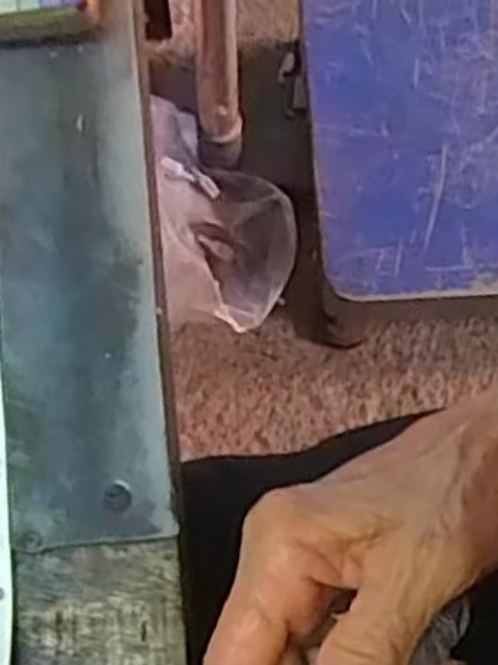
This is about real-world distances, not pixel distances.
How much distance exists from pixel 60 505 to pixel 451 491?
0.125 metres

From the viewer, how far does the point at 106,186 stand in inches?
13.80

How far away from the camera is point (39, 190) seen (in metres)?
0.351

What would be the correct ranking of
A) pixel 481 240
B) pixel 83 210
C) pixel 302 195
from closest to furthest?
1. pixel 83 210
2. pixel 481 240
3. pixel 302 195

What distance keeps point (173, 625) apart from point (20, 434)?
78mm

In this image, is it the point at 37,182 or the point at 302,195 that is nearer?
the point at 37,182

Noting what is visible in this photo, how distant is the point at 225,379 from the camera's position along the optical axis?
3.472 feet

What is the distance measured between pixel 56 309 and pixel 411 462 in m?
0.137

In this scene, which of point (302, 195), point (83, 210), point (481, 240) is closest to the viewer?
point (83, 210)

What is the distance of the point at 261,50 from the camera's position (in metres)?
1.265

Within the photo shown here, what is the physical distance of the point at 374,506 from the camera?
0.808ft

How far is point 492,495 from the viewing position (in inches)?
9.55

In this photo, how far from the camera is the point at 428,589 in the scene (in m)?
0.230

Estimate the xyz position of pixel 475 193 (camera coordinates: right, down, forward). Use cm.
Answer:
(22.8, -13.4, 100.6)

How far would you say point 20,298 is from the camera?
331 millimetres

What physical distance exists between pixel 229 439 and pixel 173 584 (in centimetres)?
73.4

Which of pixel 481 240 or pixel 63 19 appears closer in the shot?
pixel 63 19

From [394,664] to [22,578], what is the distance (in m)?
0.124

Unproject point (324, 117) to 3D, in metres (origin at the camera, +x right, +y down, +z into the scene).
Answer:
(0.078, -0.213, 1.048)

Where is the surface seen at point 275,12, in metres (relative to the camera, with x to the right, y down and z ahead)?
(0.034, -0.395, 1.322)

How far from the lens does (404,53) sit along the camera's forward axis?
1095mm

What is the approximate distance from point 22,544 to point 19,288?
0.290 feet
